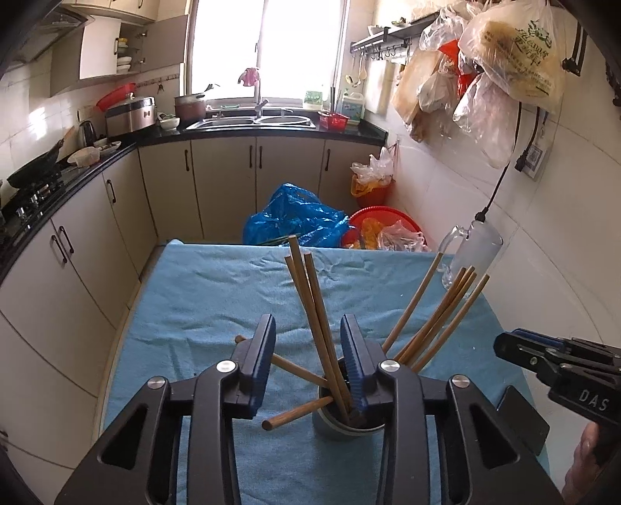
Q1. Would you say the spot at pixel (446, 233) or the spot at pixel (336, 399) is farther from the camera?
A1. The spot at pixel (446, 233)

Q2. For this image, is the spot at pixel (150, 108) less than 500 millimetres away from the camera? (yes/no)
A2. No

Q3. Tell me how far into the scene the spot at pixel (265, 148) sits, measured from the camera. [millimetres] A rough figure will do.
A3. 1175 millimetres

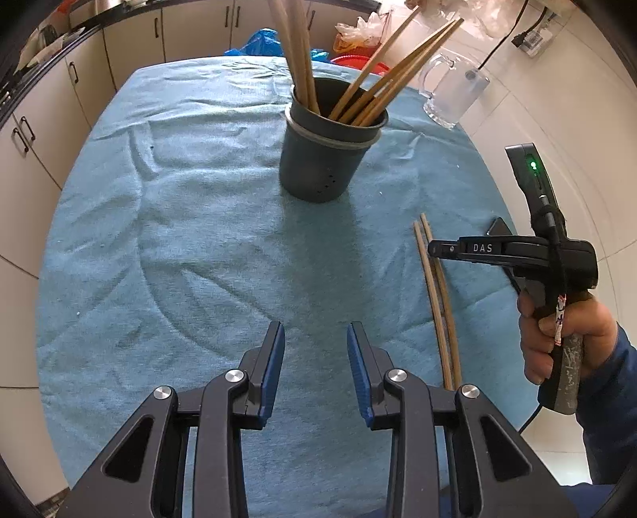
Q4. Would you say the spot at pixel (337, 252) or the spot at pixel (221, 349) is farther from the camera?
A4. The spot at pixel (337, 252)

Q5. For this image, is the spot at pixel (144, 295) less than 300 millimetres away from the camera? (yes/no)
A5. Yes

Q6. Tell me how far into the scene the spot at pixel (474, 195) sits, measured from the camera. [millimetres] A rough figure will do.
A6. 334 millimetres

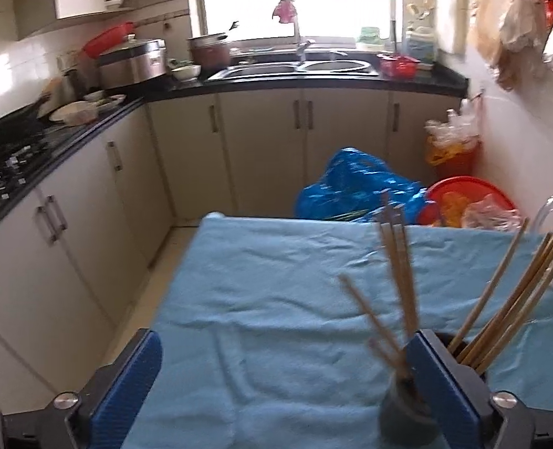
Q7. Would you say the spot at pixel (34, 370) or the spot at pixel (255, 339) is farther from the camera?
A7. The spot at pixel (34, 370)

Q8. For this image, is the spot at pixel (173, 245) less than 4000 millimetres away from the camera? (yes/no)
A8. Yes

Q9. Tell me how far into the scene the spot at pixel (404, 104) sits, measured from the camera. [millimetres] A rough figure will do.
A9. 1231 millimetres

